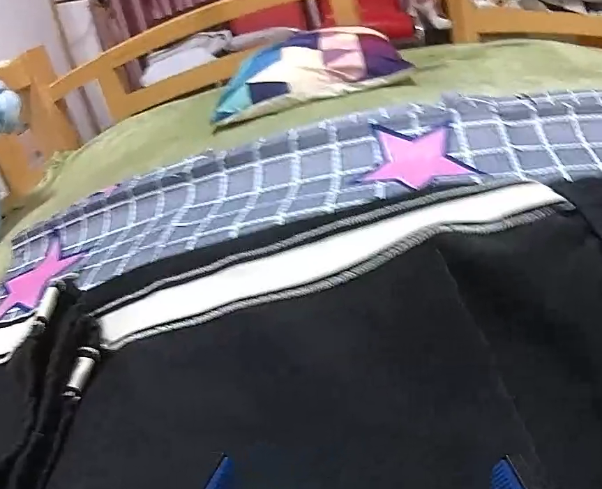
> What's farther from the viewpoint: the surface at 229,381 or the surface at 183,272?
the surface at 183,272
> What's farther from the viewpoint: the surface at 296,21 or the surface at 483,396?
the surface at 296,21
> What's farther from the viewpoint: the surface at 399,215 or the surface at 568,26?
the surface at 568,26
> Depth reading at the surface at 591,134 (millimeters)?
approximately 365 millimeters
